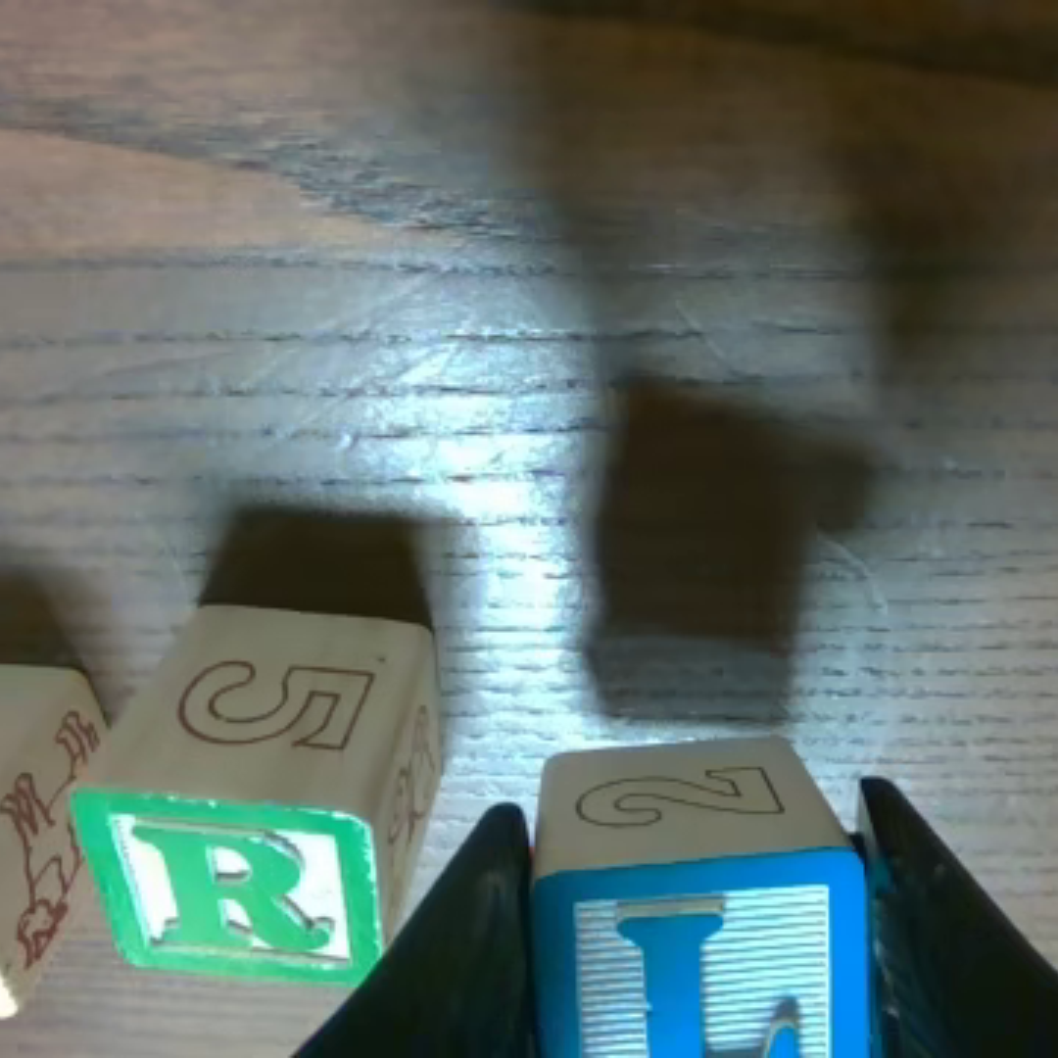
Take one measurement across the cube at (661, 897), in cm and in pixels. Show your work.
Actual span ≈ 2.8 cm
Endpoints: (533, 897), (865, 897)
Apparent span = 865 - 533 = 332 px
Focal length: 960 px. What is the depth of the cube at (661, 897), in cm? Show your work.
Depth = focal length × actual span / apparent span = 960 × 2.8 / 332 = 8.1 cm
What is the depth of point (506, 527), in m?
0.111
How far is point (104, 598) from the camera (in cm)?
11.8
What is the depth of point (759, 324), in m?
0.097
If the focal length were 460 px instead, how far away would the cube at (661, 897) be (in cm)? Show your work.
Depth = focal length × actual span / apparent span = 460 × 2.8 / 332 = 3.9 cm
